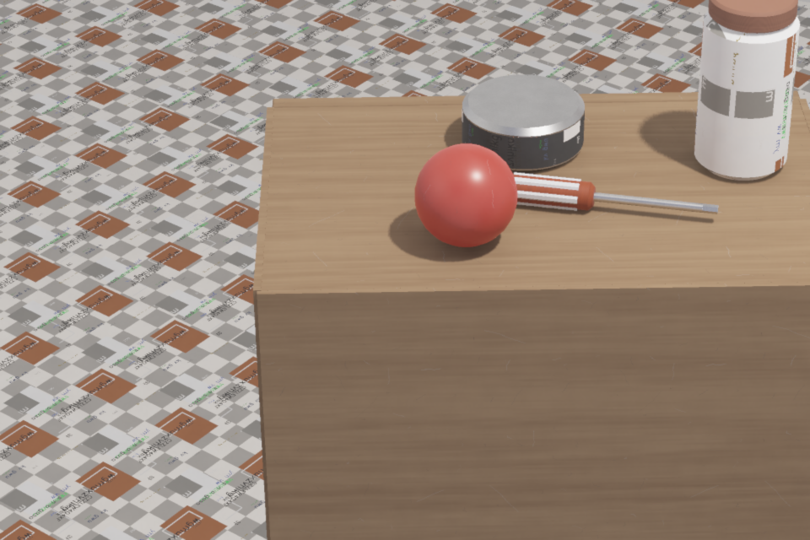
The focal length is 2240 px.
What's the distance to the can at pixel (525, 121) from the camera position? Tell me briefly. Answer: Somewhere near 1.52 metres.
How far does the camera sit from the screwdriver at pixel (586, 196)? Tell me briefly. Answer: Depth: 1.48 metres.
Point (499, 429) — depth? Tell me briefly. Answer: That's 1.47 metres.
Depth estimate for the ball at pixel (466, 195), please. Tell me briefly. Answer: About 1.41 metres.
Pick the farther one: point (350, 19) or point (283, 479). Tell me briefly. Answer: Point (350, 19) is farther.
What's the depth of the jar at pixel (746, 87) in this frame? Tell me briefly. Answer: Around 1.48 metres.
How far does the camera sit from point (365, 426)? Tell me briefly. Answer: I'd say 1.47 metres.
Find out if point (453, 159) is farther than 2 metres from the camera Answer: No.
